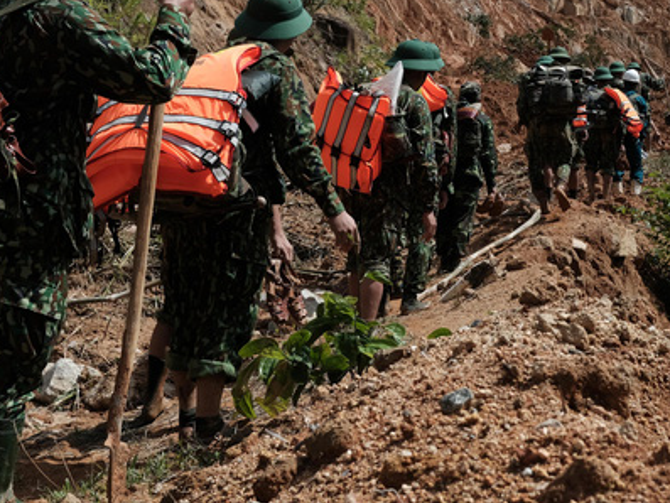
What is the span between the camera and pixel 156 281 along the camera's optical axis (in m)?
6.22

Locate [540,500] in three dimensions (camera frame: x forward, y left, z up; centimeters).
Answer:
(216, -46, -56)

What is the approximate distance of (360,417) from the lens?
9.53 ft

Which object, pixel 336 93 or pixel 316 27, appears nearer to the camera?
pixel 336 93

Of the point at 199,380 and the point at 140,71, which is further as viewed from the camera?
the point at 199,380

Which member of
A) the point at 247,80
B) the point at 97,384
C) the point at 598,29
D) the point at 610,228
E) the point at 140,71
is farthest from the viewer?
the point at 598,29

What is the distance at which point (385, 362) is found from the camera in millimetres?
3634

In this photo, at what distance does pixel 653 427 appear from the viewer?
8.81 feet

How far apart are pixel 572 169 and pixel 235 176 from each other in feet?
23.9

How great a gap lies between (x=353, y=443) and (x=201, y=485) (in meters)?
0.55

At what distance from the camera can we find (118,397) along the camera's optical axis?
2944 mm

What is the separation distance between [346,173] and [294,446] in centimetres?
248

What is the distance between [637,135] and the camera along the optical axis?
9.65m

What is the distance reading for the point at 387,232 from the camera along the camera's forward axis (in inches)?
227

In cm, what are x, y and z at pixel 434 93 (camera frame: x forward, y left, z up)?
(654, -69, 109)

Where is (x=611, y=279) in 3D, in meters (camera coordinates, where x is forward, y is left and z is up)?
(6.65, -1.94, -0.19)

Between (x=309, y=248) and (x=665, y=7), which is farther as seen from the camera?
(x=665, y=7)

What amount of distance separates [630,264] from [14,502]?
5.07 meters

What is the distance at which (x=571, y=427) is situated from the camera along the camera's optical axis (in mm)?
2469

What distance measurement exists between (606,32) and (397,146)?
24.1m

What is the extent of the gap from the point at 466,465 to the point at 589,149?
8159mm

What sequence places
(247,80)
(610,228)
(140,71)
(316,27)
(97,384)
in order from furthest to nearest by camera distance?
(316,27) → (610,228) → (97,384) → (247,80) → (140,71)

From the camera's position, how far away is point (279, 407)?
3.42m
